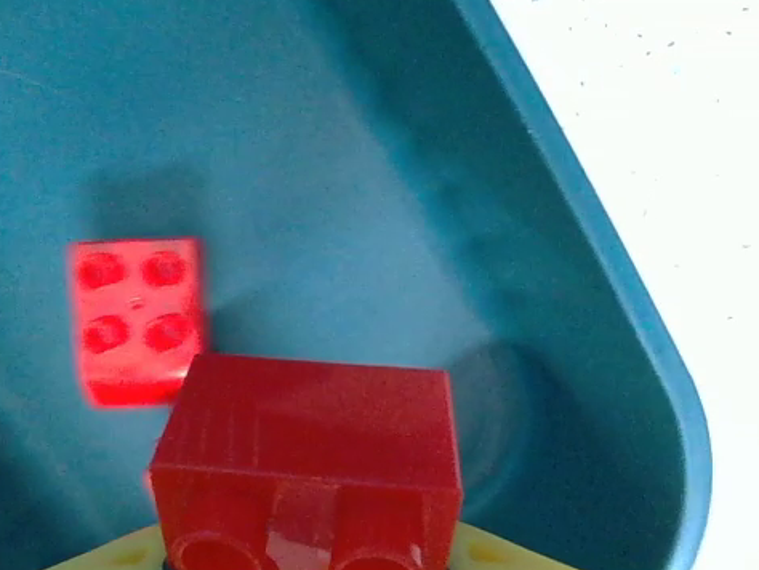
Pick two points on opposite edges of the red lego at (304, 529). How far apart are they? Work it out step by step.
Actual span: about 2.9 cm
Edge pixels: (164, 529), (453, 529)
Span in the image = 453 - 164 = 289 px
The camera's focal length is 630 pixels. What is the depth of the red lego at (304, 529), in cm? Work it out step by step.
Depth = focal length * actual span / span in the image = 630 * 2.9 / 289 = 6.3 cm
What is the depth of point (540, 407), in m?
0.174
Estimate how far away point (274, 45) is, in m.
0.168
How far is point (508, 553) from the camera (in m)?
0.077
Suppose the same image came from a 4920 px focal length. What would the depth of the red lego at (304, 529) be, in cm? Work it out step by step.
Depth = focal length * actual span / span in the image = 4920 * 2.9 / 289 = 49.4 cm
